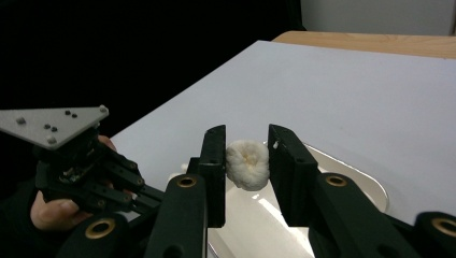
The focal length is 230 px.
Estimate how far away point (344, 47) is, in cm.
45.6
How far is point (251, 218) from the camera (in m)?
0.24
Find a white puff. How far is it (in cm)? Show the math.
Location: (247, 153)
Opposite edges: (247, 140), (247, 190)
Apparent span = 190 − 140 = 50 px
Real span ≈ 2.0 cm
Distance = focal length × real span / apparent span = 230 × 2.0 / 50 = 9.2 cm
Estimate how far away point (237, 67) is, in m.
0.56
